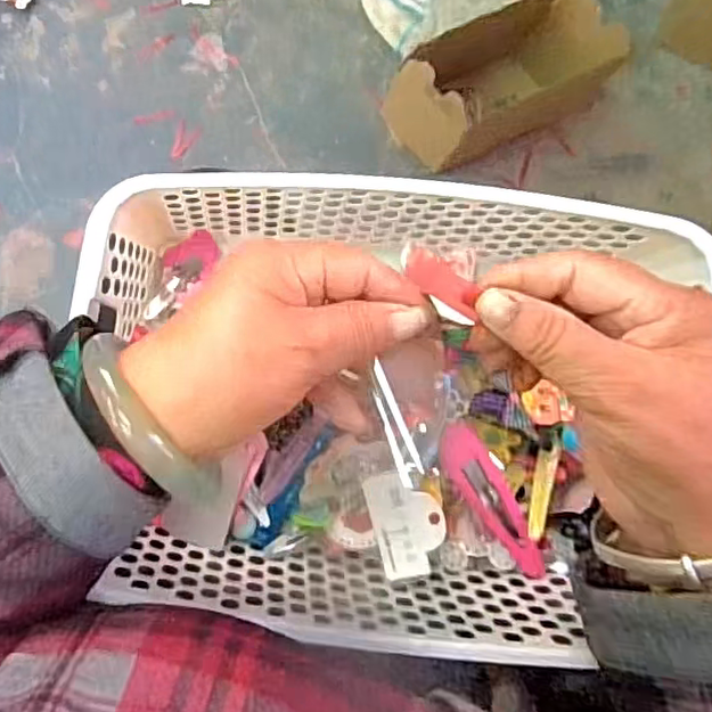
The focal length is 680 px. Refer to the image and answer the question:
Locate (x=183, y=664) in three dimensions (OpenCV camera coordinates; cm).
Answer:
(-6.0, 9.8, 23.6)

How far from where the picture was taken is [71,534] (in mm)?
231

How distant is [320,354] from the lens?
24.8cm

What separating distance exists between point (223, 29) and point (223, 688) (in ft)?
2.76

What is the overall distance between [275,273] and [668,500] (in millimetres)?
148

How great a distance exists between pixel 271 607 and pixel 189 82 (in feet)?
2.37

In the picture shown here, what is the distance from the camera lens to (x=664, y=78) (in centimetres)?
97.1

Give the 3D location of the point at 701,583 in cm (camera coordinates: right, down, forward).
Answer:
(10.4, 6.7, 25.9)

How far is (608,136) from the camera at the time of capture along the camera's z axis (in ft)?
3.03

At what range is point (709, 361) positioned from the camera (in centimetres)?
25.3

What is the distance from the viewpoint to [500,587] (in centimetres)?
38.9

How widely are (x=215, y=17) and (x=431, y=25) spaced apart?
0.951ft

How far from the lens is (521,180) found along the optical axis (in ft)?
3.00

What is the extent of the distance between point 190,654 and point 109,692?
2.9 centimetres

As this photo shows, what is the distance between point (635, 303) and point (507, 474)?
0.16 m

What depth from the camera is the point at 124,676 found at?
228mm

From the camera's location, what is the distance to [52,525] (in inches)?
8.98

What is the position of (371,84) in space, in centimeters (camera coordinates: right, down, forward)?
(1.6, -36.9, 88.4)
